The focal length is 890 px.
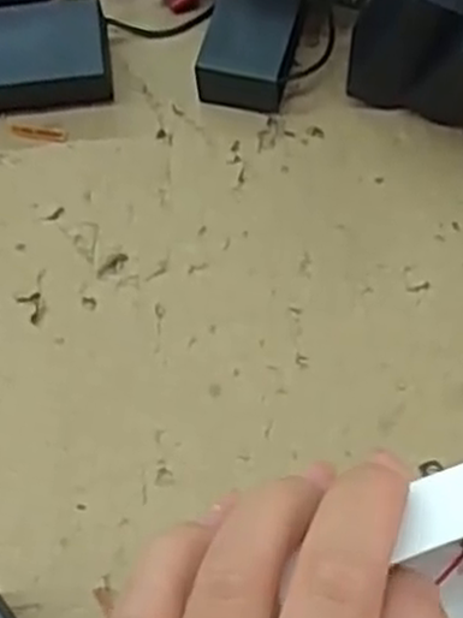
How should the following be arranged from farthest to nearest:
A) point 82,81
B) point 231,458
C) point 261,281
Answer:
point 82,81 → point 261,281 → point 231,458

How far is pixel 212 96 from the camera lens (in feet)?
1.047

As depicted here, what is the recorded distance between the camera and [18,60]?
0.315 m

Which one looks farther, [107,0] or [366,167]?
[107,0]

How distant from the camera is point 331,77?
32.5cm

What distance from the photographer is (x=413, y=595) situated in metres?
0.175

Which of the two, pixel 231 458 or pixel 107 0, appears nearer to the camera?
pixel 231 458

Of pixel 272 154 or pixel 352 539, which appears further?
pixel 272 154

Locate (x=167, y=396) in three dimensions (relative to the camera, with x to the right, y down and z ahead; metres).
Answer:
(-0.019, 0.027, 0.271)

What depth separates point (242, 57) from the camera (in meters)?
0.313

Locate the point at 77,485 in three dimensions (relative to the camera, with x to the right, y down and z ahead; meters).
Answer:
(-0.045, 0.052, 0.260)

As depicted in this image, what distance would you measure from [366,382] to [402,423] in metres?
0.017

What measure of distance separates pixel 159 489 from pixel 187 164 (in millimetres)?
115

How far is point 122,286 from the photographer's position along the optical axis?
292mm

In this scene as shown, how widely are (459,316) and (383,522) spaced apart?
117 millimetres

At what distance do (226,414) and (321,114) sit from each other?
4.55 inches

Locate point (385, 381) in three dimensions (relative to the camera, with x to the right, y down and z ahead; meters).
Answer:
(0.047, 0.022, 0.272)

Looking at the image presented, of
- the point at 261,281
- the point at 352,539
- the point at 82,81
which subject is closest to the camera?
the point at 352,539

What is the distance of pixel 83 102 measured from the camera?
0.327 metres

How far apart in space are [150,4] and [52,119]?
60 mm

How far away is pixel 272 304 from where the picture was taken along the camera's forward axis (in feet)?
0.937

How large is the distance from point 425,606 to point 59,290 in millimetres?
165

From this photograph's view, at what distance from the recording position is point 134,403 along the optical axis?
271mm
